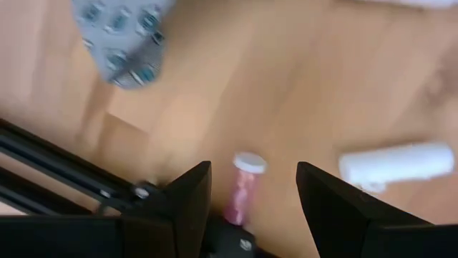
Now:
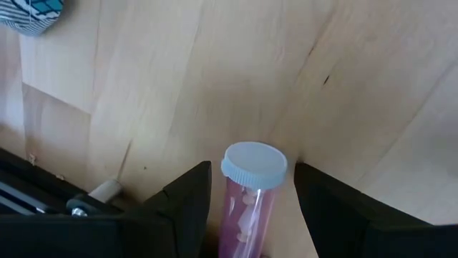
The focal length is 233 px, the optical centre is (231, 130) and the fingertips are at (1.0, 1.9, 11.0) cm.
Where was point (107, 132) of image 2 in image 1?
[158, 146]
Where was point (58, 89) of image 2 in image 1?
[133, 118]
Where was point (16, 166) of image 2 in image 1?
[89, 169]
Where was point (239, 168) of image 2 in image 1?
[244, 162]
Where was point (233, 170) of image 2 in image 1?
[241, 163]
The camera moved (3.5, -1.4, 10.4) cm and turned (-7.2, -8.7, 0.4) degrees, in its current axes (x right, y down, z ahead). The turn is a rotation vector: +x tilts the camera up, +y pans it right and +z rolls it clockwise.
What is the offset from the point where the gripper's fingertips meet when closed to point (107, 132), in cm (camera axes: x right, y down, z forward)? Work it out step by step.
Match in image 1: (158, 146)
Lens distortion: small
With the camera's turn undone = (158, 146) rotated by (7.2, 8.7, -0.4) degrees = (195, 117)
Disparity in x = 195 - 107 = 88 px
Pixels from centre = 195 - 231 = -36 px
Depth = (focal length * move right - pixels from centre * move ahead) / disparity = (233 * 3.5 - (-36) * 10.4) / 88 = (815.5 - (-374.4)) / 88 = 1189.9 / 88 = 13.5 cm
Right of the camera = (x - centre x) * depth / focal length = (107 - 231) * 13.5 / 233 = -7.2 cm
Down from the camera = (y - centre y) * depth / focal length = (132 - 130) * 13.5 / 233 = 0.1 cm
Offset = (right, down, depth) - fingertips = (-7.2, 0.1, 13.5) - (1.0, 1.9, 11.0) = (-8.2, -1.8, 2.5) cm
If I closed now, would that point be between the fingertips? no
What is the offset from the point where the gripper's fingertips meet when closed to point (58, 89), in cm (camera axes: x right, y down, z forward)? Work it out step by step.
Match in image 1: (133, 118)
Lens distortion: small
With the camera's turn undone = (133, 118) rotated by (7.2, 8.7, -0.4) degrees = (171, 90)
Disparity in x = 171 - 58 = 113 px
Pixels from centre = 171 - 231 = -60 px
Depth = (focal length * move right - pixels from centre * move ahead) / disparity = (233 * 3.5 - (-60) * 10.4) / 113 = (815.5 - (-624)) / 113 = 1439.5 / 113 = 12.7 cm
Right of the camera ~ -9.6 cm
Down from the camera ~ -2.3 cm
Offset = (right, down, depth) - fingertips = (-9.6, -2.3, 12.7) - (1.0, 1.9, 11.0) = (-10.6, -4.2, 1.7) cm
If I closed now, would that point be between the fingertips? no
